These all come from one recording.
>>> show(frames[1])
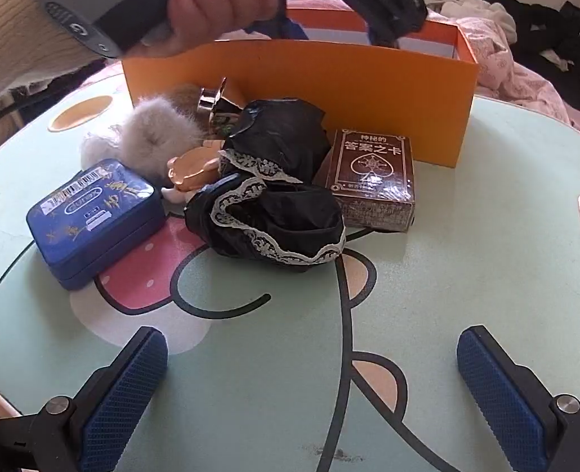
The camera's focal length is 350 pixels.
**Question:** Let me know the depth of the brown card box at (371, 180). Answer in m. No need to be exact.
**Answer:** 0.16 metres.

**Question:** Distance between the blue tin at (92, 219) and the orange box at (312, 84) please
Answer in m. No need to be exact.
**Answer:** 0.14 metres.

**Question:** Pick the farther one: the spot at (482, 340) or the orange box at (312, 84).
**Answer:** The orange box at (312, 84).

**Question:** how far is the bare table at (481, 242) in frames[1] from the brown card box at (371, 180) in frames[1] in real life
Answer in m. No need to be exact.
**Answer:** 0.06 metres.

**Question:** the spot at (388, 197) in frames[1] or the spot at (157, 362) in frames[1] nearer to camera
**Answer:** The spot at (157, 362) in frames[1].

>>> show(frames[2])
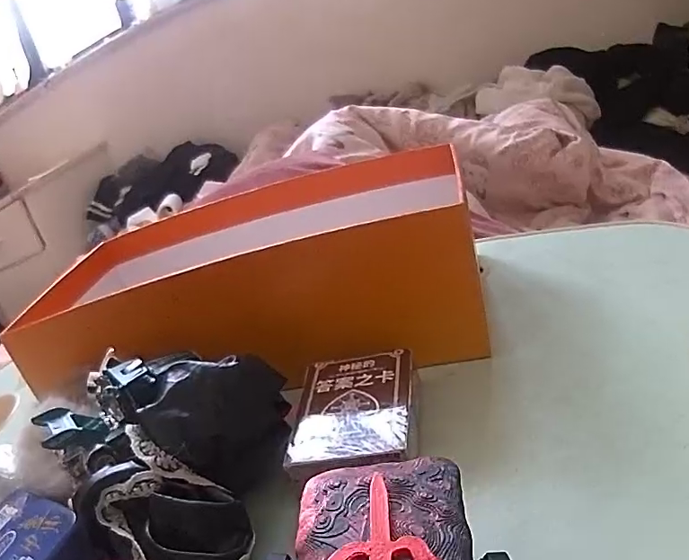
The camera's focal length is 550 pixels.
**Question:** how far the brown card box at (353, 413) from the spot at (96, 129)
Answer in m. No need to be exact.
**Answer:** 1.83 metres.

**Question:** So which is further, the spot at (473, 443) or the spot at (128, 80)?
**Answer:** The spot at (128, 80).

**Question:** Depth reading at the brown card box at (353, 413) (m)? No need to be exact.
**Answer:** 0.20 metres.

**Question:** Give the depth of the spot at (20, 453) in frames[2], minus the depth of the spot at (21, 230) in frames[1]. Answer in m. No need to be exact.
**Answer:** 0.04 metres.

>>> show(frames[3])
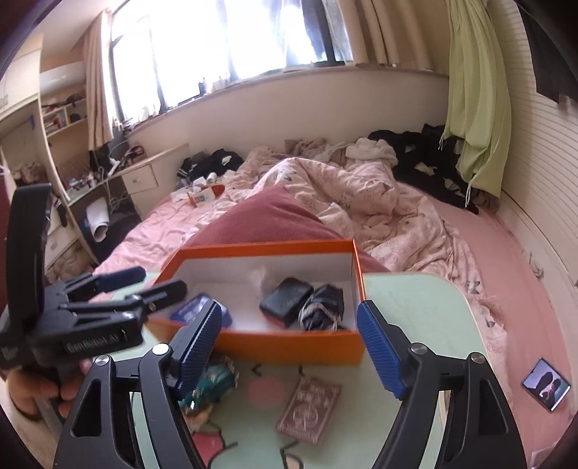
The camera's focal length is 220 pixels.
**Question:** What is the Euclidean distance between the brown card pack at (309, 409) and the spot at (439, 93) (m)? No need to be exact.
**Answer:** 1.38 metres.

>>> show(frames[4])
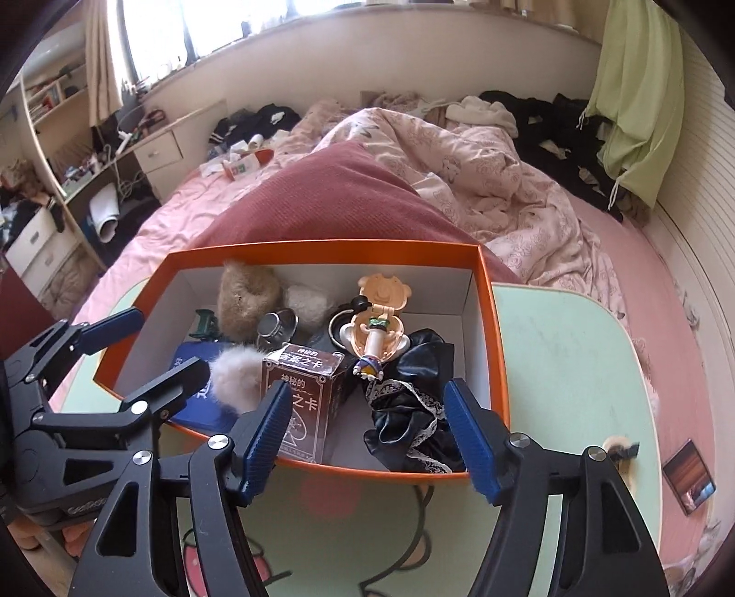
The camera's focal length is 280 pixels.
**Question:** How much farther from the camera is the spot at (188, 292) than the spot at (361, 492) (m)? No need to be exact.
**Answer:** 0.09 metres.

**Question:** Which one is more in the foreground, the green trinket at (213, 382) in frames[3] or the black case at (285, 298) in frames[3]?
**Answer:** The green trinket.

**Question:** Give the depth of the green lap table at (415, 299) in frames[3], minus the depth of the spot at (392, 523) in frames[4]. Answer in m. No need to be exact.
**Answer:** 0.13 metres.

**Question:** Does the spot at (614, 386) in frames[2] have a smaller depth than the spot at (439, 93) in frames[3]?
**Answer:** Yep.

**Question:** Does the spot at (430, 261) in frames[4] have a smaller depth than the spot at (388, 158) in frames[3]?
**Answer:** Yep.

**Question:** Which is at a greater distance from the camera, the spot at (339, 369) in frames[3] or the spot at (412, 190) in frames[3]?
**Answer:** The spot at (412, 190) in frames[3].

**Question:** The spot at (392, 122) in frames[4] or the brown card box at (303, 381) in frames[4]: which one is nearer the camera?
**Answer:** The brown card box at (303, 381) in frames[4].

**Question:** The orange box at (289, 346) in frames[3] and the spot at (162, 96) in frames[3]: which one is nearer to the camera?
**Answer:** The orange box at (289, 346) in frames[3].

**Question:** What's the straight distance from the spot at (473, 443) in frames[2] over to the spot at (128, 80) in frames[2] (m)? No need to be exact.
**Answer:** 1.74 metres.

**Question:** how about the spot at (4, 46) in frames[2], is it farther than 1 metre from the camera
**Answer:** Yep.

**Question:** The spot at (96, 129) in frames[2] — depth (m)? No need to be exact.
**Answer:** 1.71 metres.

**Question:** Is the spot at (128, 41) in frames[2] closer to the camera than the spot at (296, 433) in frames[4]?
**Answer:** Nope.

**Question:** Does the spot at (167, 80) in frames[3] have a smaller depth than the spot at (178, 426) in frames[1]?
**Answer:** Nope.

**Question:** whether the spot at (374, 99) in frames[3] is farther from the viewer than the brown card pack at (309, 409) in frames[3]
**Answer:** Yep.

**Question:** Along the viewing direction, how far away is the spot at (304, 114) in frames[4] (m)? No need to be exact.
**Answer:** 1.07 metres.

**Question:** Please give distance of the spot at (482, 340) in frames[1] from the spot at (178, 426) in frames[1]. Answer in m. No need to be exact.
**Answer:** 0.11 metres.

